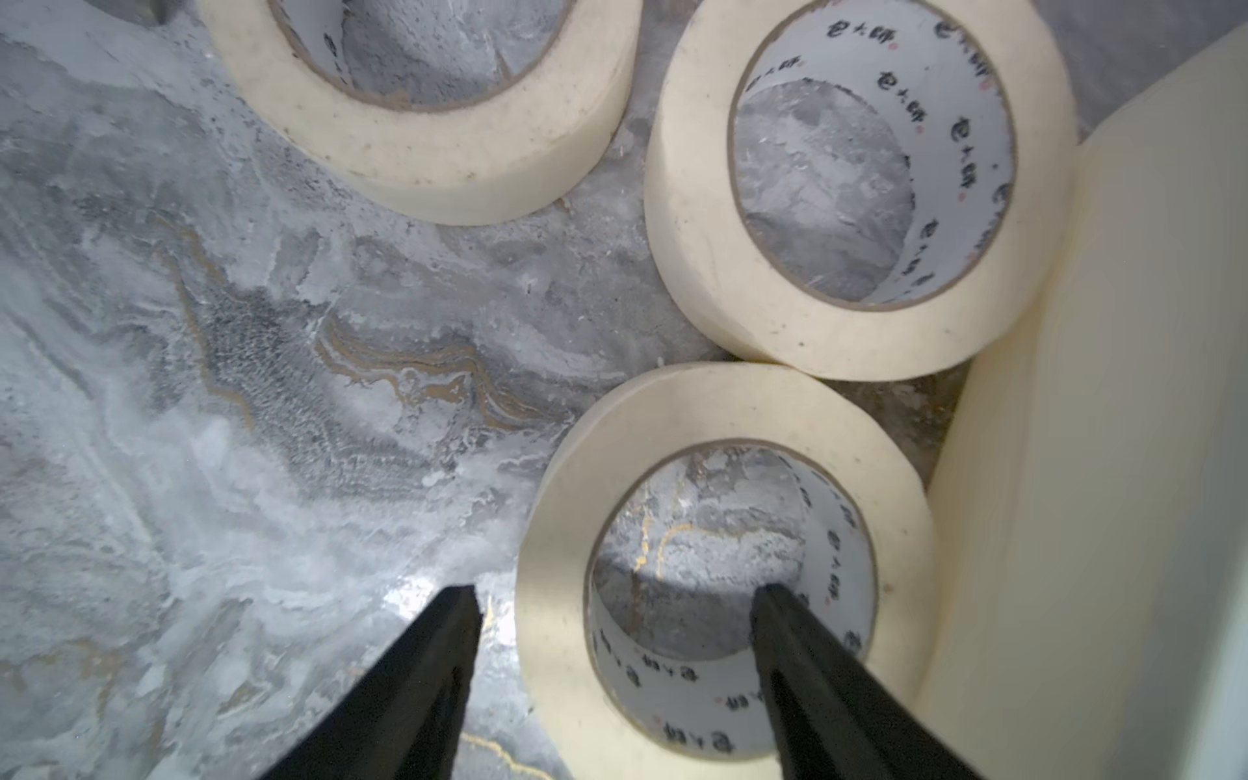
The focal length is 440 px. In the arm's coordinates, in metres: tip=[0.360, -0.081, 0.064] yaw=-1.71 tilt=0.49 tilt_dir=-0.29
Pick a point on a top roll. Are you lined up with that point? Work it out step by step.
Top roll: at (478, 160)
Spot straight below the gripper: (603, 528)
Gap right in the picture ≈ -0.033 m
Gap up in the picture ≈ 0.099 m
Picture right, in the arm's axes = (cos(yaw), sin(yaw)) = (cos(-1.71), sin(-1.71)) = (-0.139, -0.990)
Picture up, in the arm's axes = (-sin(yaw), cos(yaw)) = (0.990, -0.139)
Move = gap right · picture right + gap up · picture up = -0.033 · (-0.139, -0.990) + 0.099 · (0.990, -0.139) = (0.103, 0.019) m
New position = tip + move = (0.360, -0.081) + (0.103, 0.019) = (0.463, -0.062) m
Distance to move = √(0.103² + 0.019²) = 0.105 m
Lined up (within 0.02 m)? 0.105 ≥ 0.02, so no
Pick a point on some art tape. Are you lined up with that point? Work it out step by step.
Art tape: at (639, 713)
Spot straight below the gripper: (603, 528)
Gap right in the picture ≈ 0.007 m
Gap up in the picture ≈ -0.037 m
Picture right, in the arm's axes = (cos(yaw), sin(yaw)) = (cos(-1.71), sin(-1.71)) = (-0.139, -0.990)
Picture up, in the arm's axes = (-sin(yaw), cos(yaw)) = (0.990, -0.139)
Move = gap right · picture right + gap up · picture up = 0.007 · (-0.139, -0.990) + (-0.037) · (0.990, -0.139) = (-0.038, -0.002) m
New position = tip + move = (0.360, -0.081) + (-0.038, -0.002) = (0.322, -0.083) m
Distance to move = √((-0.038)² + (-0.002)²) = 0.038 m
Lined up (within 0.02 m)? 0.038 ≥ 0.02, so no
